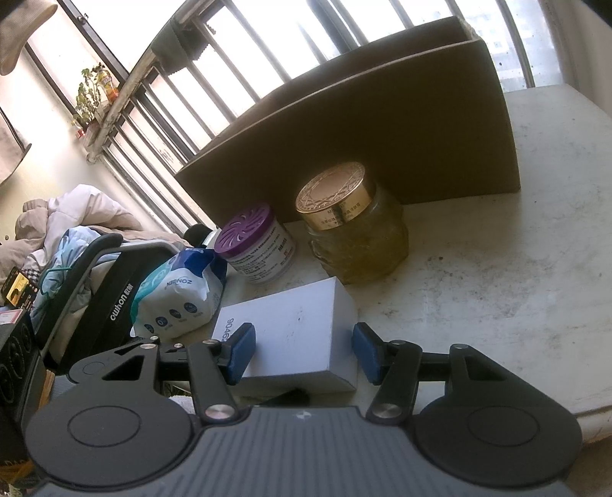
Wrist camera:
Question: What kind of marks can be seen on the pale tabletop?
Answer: Dark smudges and specks

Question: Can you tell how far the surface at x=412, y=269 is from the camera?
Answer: roughly 186 mm

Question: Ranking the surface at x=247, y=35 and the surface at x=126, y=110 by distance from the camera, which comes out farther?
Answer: the surface at x=126, y=110

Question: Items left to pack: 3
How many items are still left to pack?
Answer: There are 3 items left to pack.

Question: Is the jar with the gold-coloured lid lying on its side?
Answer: No, it's upright

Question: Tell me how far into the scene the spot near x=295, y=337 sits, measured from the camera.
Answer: roughly 131 mm

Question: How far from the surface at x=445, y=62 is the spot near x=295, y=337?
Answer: roughly 179 mm

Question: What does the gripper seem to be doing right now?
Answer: Gripping a small carton

